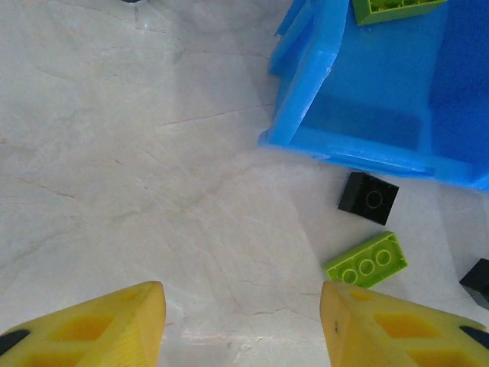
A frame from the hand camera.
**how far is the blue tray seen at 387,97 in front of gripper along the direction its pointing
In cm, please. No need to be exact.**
Around 18 cm to go.

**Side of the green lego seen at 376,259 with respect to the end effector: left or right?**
I'd say right.

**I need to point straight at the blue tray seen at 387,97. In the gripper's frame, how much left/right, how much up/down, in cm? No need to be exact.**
To center the blue tray seen at 387,97 on the tool axis, the gripper moves 12 cm right and 3 cm up.

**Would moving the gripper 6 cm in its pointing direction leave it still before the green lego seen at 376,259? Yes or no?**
Yes.

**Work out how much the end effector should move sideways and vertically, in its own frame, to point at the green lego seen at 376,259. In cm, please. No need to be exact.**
Move the gripper 11 cm right and 9 cm down.

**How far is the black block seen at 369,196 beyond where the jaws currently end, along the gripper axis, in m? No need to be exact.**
About 0.13 m, forward only.

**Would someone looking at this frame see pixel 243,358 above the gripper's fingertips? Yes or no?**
No.

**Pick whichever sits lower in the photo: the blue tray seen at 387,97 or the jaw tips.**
In the photo, the jaw tips appear lower than the blue tray seen at 387,97.

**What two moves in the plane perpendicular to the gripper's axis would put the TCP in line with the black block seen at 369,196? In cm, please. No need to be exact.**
Move 10 cm right and 3 cm down.

